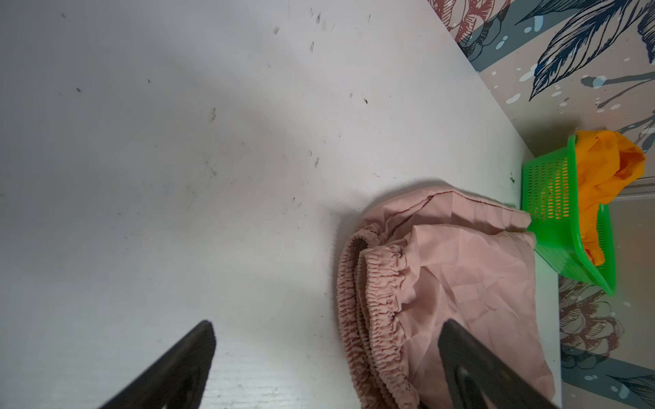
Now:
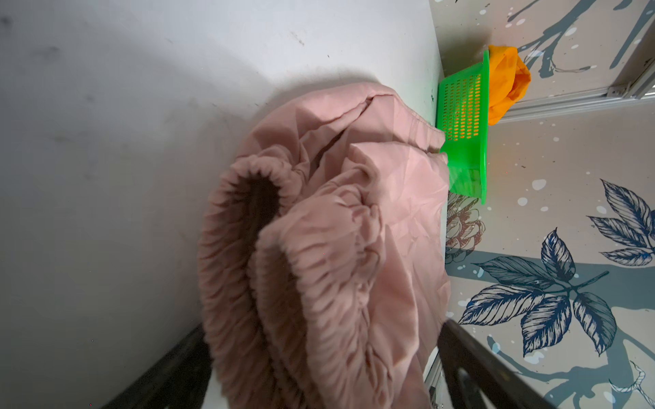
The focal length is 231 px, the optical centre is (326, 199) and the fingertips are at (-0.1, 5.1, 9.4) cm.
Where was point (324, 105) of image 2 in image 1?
[399, 204]
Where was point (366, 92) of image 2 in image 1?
[426, 193]
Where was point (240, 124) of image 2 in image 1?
[350, 217]
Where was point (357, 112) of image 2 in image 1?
[419, 206]
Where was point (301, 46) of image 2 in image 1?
[380, 179]
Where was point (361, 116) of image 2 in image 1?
[423, 208]
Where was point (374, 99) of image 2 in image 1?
[434, 196]
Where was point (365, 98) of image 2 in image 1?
[426, 197]
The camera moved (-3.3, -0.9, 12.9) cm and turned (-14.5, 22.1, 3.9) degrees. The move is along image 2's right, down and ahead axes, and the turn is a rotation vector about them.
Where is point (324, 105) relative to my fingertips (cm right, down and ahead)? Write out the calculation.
Same point in image 1: (399, 204)
Lens distortion: small, but non-square pixels can throw off triangulation
Estimated depth ≈ 13.1 cm
Right of the camera ≈ -0.1 cm
Down from the camera ≈ -5.0 cm
From the fingertips = (right, down, depth) - fingertips = (-0.1, -5.0, 13.1) - (-0.1, 5.1, 9.4) = (0.0, -10.1, 3.7) cm
Between the fingers? no
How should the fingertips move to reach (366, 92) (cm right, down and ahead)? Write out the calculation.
Same point in image 1: (426, 193)
Lens distortion: small
With the camera's turn undone = (426, 193) rotated by (14.5, -22.1, -3.9) degrees = (330, 132)
Disparity in y = 132 - 92 = 40 px
Pixels from centre = 132 - 199 = -67 px
Depth = (focal length * move down - pixels from centre * move ahead) / disparity = (231 * (-0.9) - (-67) * 12.9) / 40 = (-207.9 - (-864.3)) / 40 = 656.4 / 40 = 16.4 cm
Right of the camera ≈ 2.9 cm
Down from the camera ≈ -7.1 cm
From the fingertips = (right, down, depth) - fingertips = (2.9, -7.1, 16.4) - (-0.1, 5.1, 9.4) = (3.0, -12.2, 7.0) cm
Between the fingers? no
